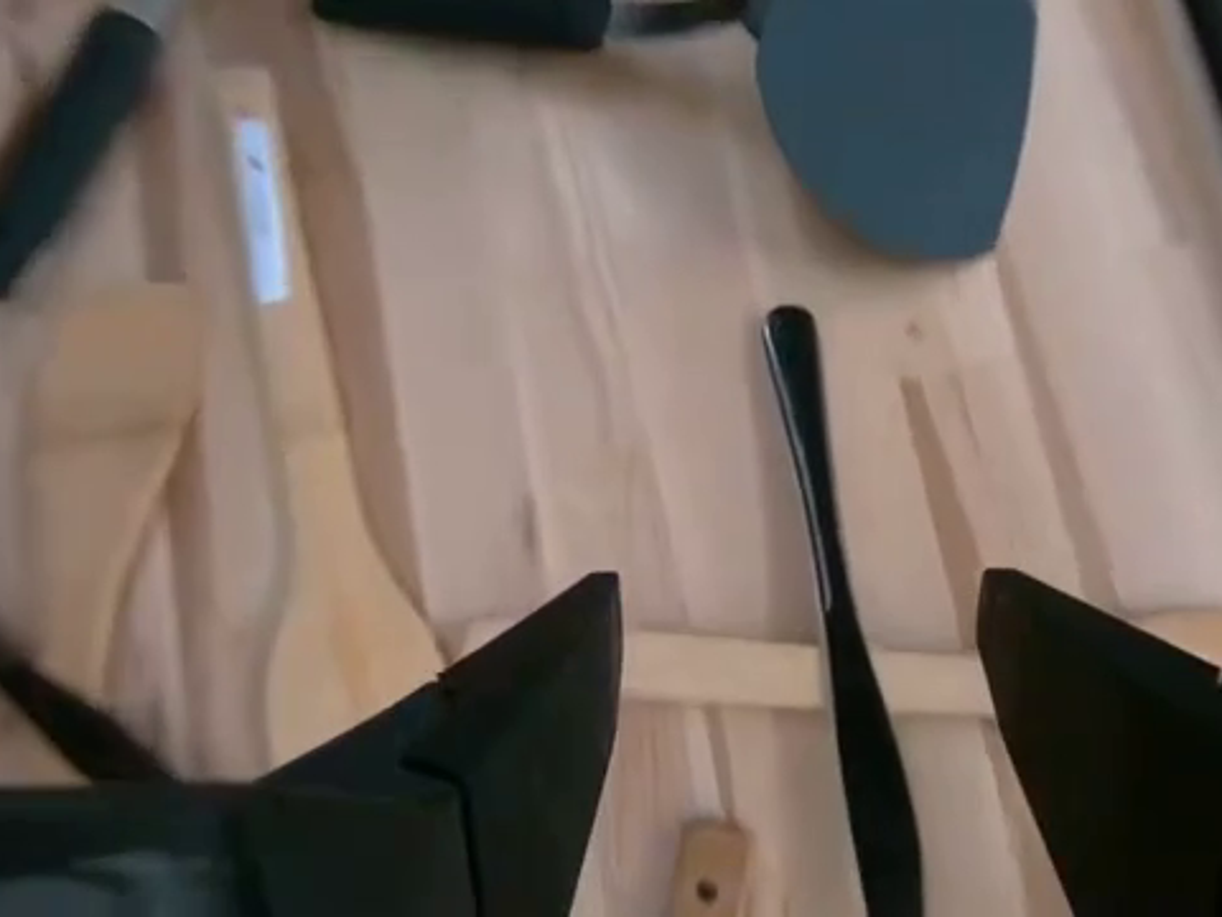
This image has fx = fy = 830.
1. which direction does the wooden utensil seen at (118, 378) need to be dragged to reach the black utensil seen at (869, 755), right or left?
right
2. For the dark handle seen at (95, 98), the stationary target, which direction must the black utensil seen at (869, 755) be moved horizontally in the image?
left
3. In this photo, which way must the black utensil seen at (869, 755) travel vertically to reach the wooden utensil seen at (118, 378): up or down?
up
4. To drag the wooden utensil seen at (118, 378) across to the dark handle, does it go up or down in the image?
up
